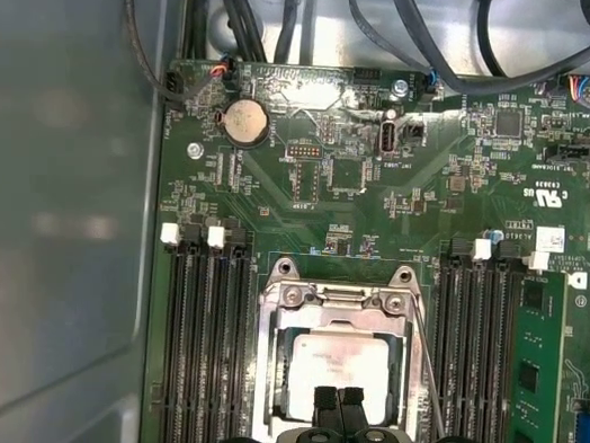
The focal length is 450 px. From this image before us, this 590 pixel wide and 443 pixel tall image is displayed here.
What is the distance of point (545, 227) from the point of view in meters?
0.201

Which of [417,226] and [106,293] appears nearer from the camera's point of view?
[106,293]

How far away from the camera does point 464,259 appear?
19.5 centimetres

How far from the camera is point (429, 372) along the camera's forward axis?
0.199 meters

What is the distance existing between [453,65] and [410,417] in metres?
0.171

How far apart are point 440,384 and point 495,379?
25 mm

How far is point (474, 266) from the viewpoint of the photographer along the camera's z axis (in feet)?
0.635

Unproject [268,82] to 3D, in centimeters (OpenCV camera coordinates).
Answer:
(-1.2, -6.5, 21.4)

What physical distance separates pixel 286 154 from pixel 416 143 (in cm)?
6.1

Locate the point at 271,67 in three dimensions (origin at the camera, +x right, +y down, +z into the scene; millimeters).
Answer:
(-11, -73, 214)

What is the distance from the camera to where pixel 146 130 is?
20.5 centimetres

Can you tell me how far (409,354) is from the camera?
0.200 metres

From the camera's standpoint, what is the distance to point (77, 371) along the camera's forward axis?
15.7 cm

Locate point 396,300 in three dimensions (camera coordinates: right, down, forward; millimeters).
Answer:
(45, 35, 197)

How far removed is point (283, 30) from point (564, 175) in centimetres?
15.3

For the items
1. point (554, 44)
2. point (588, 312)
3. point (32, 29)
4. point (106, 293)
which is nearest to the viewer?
point (32, 29)

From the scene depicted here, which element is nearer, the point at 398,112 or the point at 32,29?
the point at 32,29

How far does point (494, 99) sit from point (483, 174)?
3.6 centimetres

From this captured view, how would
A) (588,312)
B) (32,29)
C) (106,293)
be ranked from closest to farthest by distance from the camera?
(32,29) → (106,293) → (588,312)

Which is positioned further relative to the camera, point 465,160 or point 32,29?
point 465,160

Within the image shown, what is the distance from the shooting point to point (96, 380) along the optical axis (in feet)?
0.561

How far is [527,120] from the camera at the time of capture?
0.204 m

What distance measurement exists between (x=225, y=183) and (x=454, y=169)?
0.351ft
